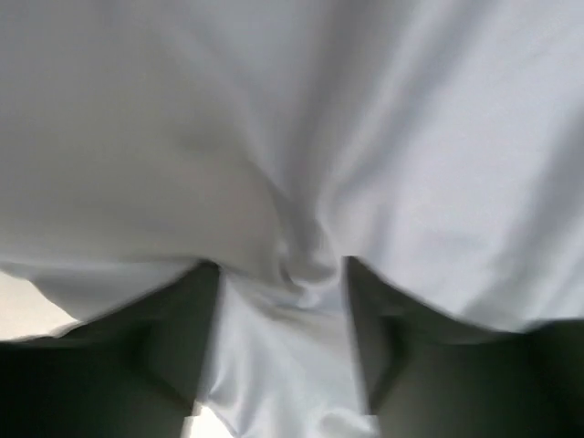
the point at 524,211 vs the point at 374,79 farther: the point at 524,211
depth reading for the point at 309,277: 19.8 centimetres
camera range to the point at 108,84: 14.9 centimetres
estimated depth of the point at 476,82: 16.9 centimetres
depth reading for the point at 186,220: 17.6 centimetres
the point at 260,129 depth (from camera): 16.4 centimetres
